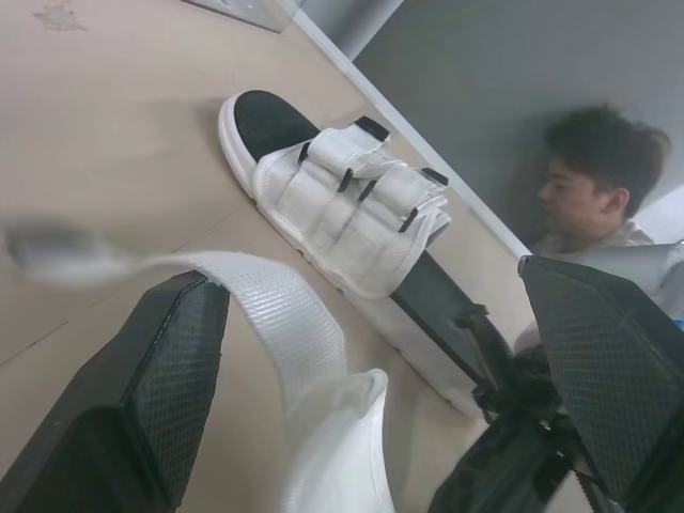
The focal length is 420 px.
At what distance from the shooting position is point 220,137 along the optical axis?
270 millimetres

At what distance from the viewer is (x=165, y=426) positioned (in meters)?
0.07

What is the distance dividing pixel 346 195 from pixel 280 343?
166mm

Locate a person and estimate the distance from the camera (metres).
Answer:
[600,161], 0.799 metres

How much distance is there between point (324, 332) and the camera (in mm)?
111

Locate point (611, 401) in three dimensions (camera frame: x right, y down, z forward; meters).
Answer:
(0.044, 0.025, 0.069)

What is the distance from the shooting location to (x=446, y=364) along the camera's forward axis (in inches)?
10.30

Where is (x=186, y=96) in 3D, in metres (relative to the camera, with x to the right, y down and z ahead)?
(-0.115, -0.113, 0.300)

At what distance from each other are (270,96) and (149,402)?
285 millimetres

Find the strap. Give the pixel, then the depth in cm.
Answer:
(289, 320), 10.2 cm

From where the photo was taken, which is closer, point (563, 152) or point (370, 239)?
point (370, 239)

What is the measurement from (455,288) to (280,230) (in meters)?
0.13

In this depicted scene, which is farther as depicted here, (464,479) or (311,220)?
(311,220)

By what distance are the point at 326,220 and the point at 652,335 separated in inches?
8.09

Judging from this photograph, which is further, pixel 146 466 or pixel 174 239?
pixel 174 239

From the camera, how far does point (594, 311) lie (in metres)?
0.07

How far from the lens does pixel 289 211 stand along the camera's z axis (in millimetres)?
263

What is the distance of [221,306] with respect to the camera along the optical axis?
3.61 inches

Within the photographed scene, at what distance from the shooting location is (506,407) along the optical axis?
0.617 ft
